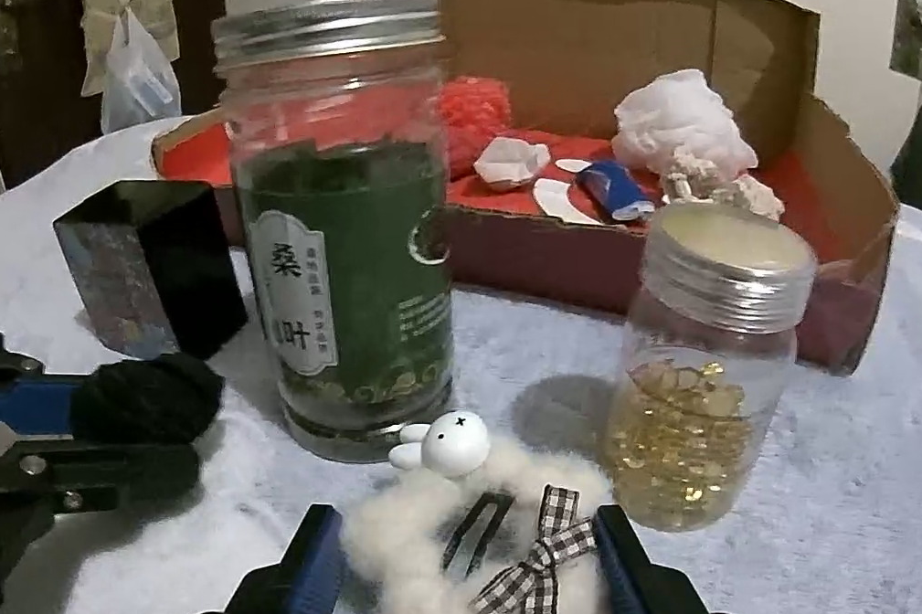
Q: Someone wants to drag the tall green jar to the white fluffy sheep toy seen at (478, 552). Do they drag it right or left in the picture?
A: right
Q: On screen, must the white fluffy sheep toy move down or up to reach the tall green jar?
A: up
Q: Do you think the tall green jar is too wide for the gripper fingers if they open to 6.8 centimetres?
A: no
